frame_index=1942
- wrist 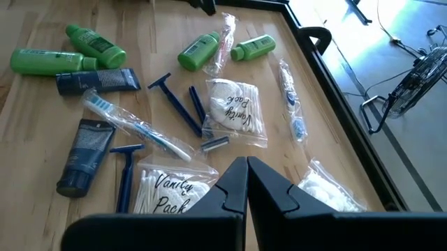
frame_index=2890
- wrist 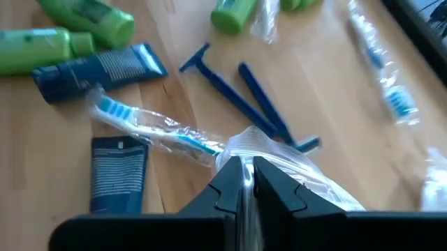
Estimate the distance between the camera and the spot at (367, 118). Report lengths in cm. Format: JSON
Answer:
{"value_cm": 24.5}
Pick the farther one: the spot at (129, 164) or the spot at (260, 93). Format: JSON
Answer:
{"value": "spot at (260, 93)"}
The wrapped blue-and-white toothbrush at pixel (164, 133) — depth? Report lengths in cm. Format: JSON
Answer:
{"value_cm": 19.4}
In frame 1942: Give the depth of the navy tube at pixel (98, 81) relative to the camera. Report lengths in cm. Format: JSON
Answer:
{"value_cm": 31.2}
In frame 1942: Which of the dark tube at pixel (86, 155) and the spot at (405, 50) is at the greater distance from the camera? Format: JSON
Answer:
{"value": "spot at (405, 50)"}
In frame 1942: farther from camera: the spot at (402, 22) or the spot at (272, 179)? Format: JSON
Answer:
{"value": "spot at (402, 22)"}
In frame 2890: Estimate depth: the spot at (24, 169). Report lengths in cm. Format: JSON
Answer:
{"value_cm": 16.9}
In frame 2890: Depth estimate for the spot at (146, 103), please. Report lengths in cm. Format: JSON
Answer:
{"value_cm": 20.8}
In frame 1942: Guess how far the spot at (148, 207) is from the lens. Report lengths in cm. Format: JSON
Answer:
{"value_cm": 24.3}
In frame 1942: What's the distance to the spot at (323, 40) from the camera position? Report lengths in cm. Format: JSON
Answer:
{"value_cm": 50.5}
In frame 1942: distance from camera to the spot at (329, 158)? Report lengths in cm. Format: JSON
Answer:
{"value_cm": 35.5}
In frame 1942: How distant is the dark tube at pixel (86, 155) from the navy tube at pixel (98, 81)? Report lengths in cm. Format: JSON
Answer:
{"value_cm": 11.4}
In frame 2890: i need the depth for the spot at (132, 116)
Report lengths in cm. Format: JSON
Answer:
{"value_cm": 18.9}
